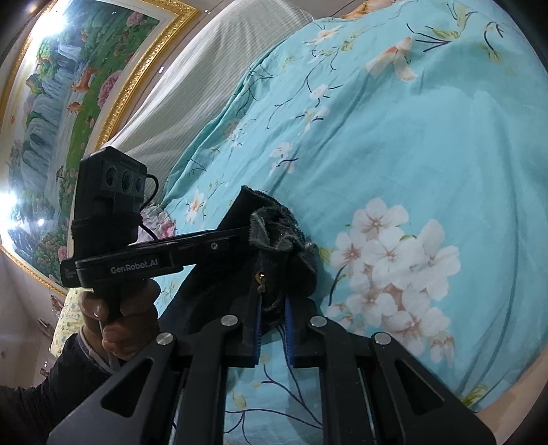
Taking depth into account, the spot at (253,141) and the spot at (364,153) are 25.7 centimeters apart.
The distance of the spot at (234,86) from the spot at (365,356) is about 71.2 centimeters.
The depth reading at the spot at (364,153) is 12.5 centimeters.
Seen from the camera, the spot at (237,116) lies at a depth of 53.2 centimeters.
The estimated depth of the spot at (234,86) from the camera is 55.2 centimeters.
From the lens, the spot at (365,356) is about 6.1 centimeters away.
